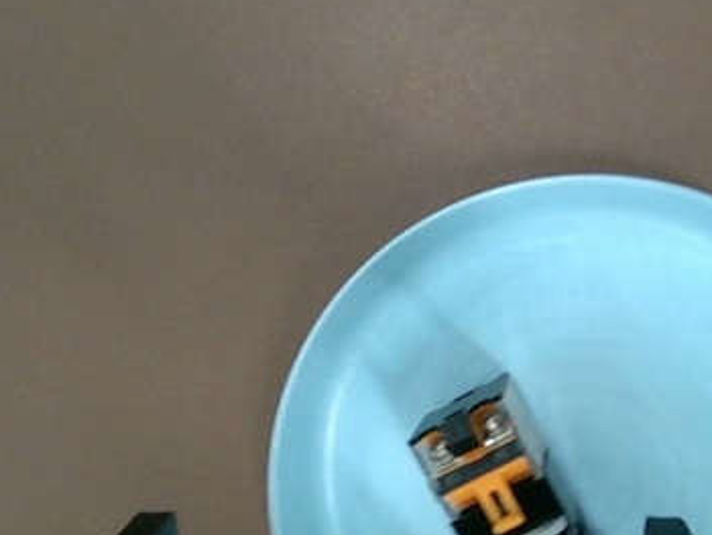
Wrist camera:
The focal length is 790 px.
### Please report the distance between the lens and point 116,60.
Approx. 26.5 centimetres.

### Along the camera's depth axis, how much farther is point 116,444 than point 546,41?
Approx. 4.3 centimetres.

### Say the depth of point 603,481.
Approx. 23.0 centimetres.

